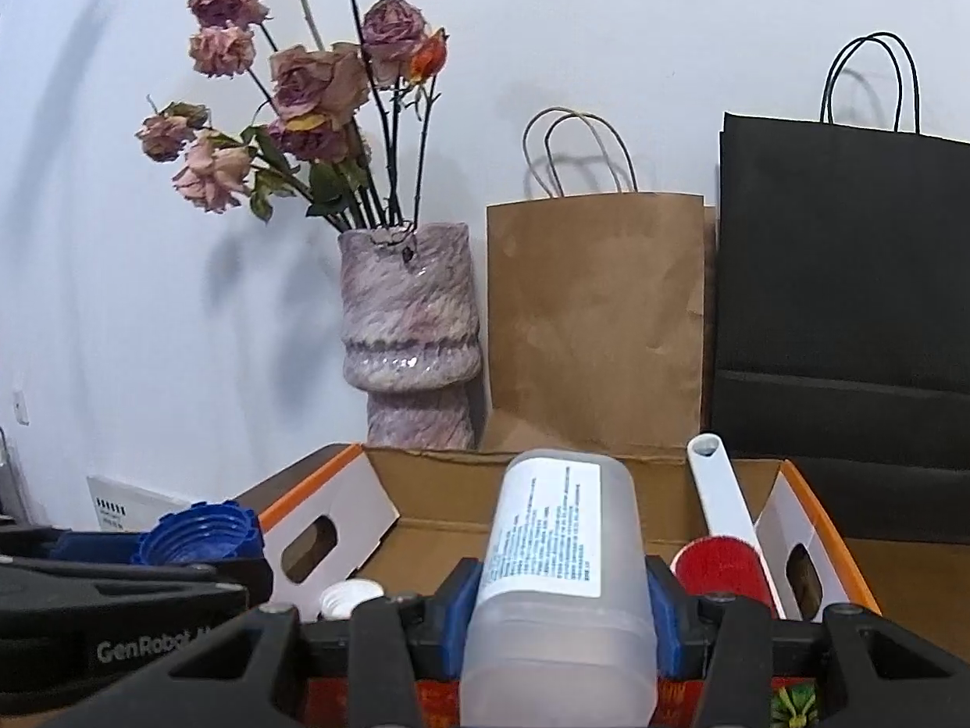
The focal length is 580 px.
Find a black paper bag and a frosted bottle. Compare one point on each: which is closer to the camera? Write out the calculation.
Black paper bag: at (870, 258), depth ≈ 37.6 cm
Frosted bottle: at (561, 633), depth ≈ 10.4 cm
Compare the depths: 10.4 < 37.6
Closer to the camera: frosted bottle
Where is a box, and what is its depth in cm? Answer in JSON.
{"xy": [393, 516], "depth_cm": 44.6}
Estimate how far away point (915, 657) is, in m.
0.072
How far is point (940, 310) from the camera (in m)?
0.365
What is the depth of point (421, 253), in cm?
46.9
